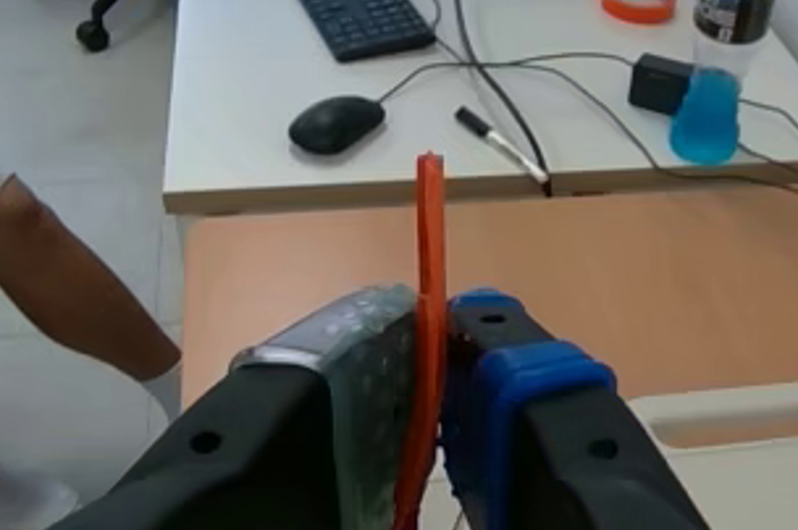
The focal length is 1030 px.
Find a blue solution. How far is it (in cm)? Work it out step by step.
Location: (710, 116)
Opposite edges: (704, 69), (704, 163)
Apparent size = 163 − 69 = 94 px
Physical size ≈ 9.0 cm
Distance = focal length × physical size / apparent size = 1030 × 9.0 / 94 = 98.6 cm
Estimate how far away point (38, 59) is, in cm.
224.5
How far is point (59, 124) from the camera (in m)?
2.08
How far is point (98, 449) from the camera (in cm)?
155.1
